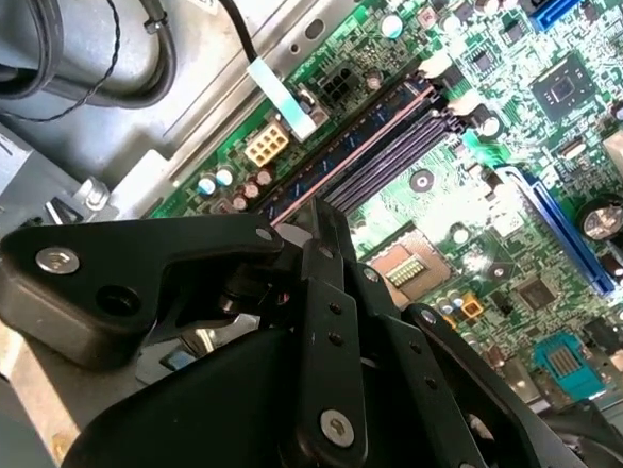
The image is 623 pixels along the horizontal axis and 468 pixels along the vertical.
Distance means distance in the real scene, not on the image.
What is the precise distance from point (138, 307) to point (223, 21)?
155 millimetres

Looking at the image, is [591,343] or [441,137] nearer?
[441,137]

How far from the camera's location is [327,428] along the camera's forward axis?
62 millimetres

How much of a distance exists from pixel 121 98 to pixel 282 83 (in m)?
0.075

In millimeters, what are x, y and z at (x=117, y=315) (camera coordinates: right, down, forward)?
(-31, 13, 66)

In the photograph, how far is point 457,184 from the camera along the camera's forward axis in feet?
0.683

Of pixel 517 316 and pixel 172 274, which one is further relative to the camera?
pixel 517 316

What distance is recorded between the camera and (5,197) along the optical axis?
0.557 ft

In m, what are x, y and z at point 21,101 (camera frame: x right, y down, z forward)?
(-0.137, -0.063, 0.195)

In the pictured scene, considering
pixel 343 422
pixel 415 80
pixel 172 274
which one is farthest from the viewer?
pixel 415 80

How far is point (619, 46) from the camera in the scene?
0.177 m

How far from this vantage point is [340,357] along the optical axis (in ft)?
0.254

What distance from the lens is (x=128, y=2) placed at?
0.176m

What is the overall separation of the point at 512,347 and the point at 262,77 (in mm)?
223

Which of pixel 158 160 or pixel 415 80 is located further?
pixel 158 160

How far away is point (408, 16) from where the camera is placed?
17.0 cm

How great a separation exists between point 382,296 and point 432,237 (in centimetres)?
11.7

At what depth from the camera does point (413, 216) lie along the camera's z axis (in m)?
0.217

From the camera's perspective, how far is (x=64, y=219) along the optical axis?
209 millimetres

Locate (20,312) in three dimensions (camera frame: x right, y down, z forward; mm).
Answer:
(-45, 12, 64)

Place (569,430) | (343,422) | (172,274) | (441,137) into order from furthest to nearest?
(569,430)
(441,137)
(172,274)
(343,422)

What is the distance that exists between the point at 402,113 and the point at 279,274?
8.2 centimetres

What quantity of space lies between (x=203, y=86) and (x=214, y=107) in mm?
11
